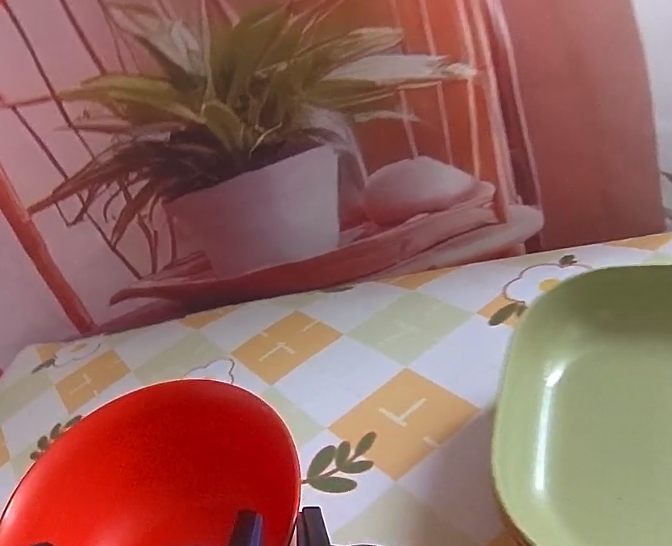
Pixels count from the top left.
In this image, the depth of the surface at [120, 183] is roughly 459 mm.
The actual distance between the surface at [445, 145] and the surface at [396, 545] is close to 320 mm.
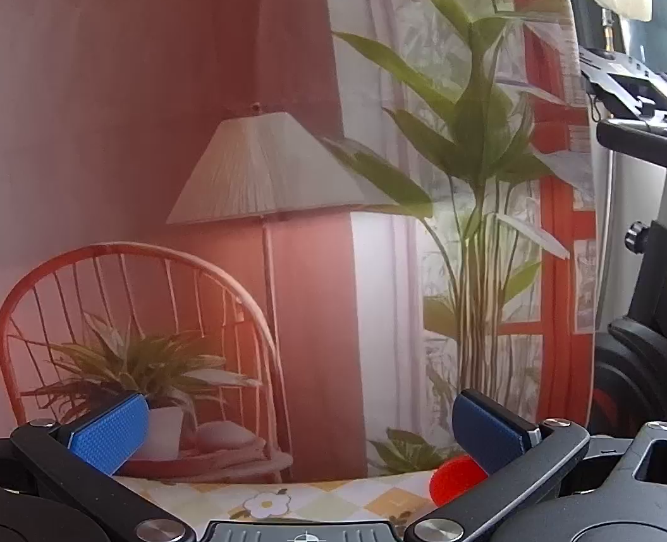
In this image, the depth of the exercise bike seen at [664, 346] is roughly 637 mm.
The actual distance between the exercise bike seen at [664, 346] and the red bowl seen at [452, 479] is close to 457 mm.
